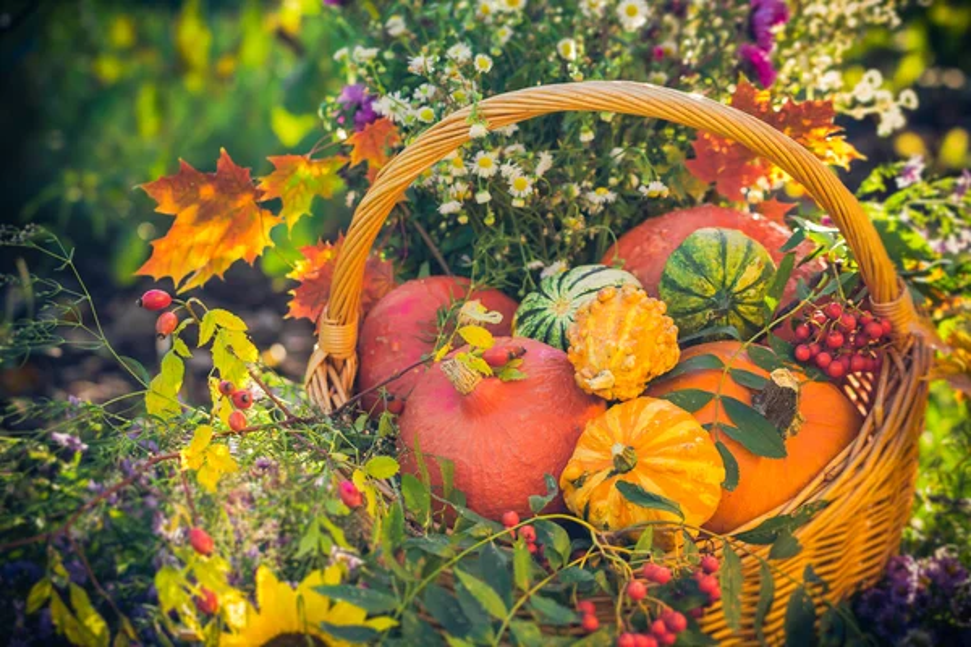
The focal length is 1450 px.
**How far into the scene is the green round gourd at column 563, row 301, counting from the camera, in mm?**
About 1196 mm.

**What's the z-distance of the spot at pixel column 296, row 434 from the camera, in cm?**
About 108.0 cm.

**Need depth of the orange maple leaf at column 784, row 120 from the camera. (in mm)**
About 1268 mm.

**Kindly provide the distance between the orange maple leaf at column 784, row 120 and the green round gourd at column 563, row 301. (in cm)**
About 26.2 cm.

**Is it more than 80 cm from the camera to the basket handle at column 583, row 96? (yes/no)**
Yes.

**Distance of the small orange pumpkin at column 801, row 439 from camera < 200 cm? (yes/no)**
Yes.

